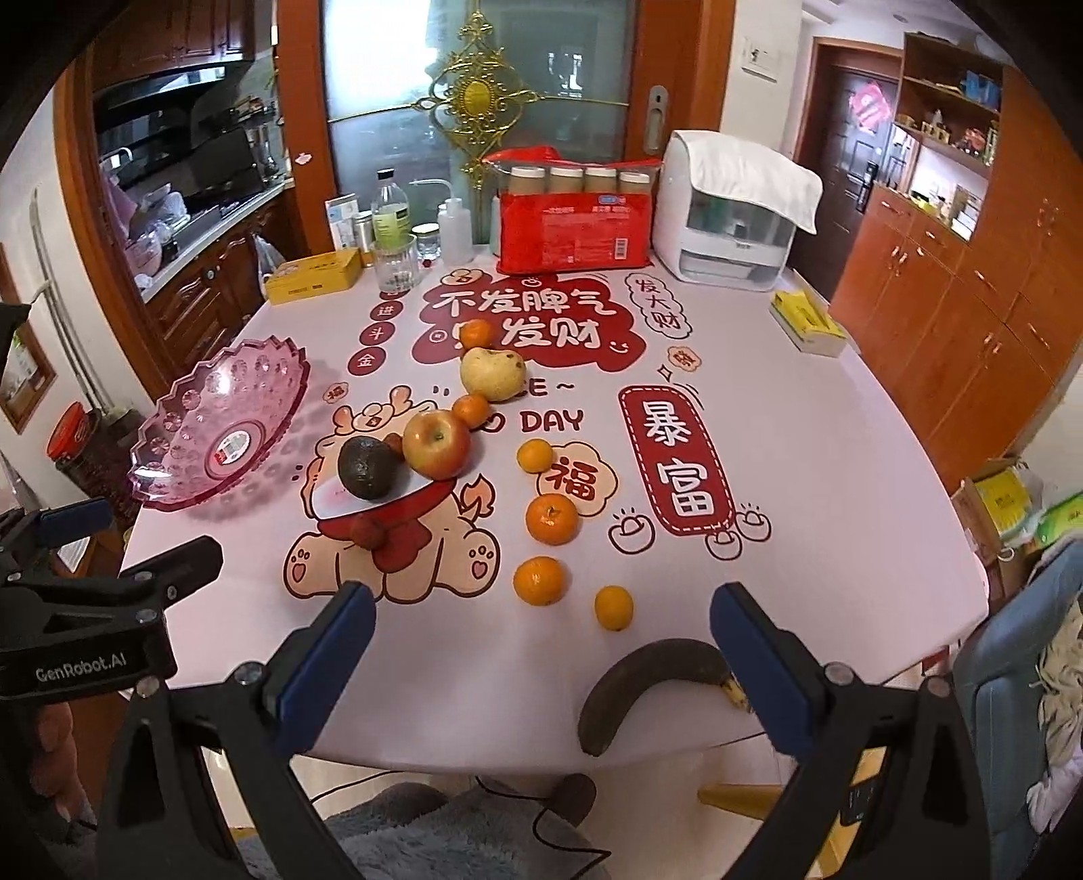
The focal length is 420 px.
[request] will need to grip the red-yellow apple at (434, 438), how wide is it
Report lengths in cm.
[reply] Roughly 6.3cm.
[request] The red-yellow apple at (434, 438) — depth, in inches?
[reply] The red-yellow apple at (434, 438) sits about 14.4in away.
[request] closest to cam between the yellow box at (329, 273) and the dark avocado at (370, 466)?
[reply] The dark avocado is nearer.
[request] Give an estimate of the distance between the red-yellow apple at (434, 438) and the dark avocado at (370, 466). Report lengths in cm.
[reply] ~6.3cm
